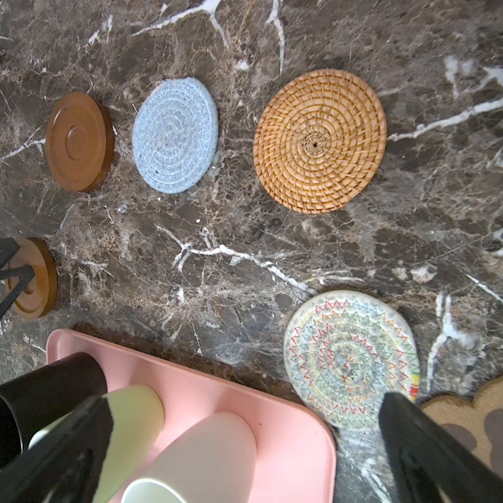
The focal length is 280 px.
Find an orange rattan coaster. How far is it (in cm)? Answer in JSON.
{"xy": [320, 135], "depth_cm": 22.9}
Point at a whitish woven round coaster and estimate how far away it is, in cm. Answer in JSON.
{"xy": [175, 137], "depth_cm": 28.5}
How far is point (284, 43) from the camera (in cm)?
24.2
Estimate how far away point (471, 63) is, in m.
0.191
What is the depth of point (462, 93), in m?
0.194
